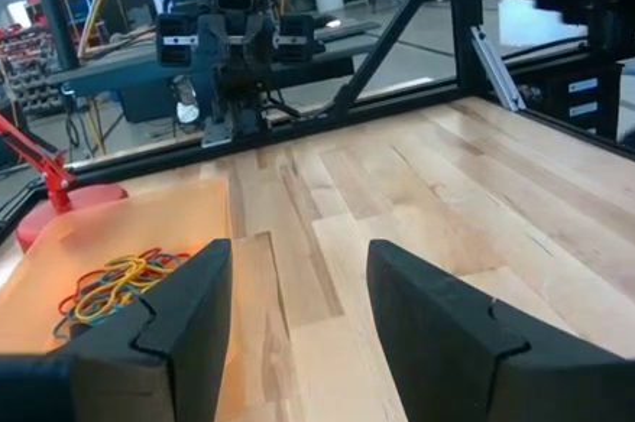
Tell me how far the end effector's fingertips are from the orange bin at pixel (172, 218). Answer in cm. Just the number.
34.1
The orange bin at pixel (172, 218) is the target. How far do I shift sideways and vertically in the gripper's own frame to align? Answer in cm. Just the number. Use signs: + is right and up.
(-9.1, -13.0)
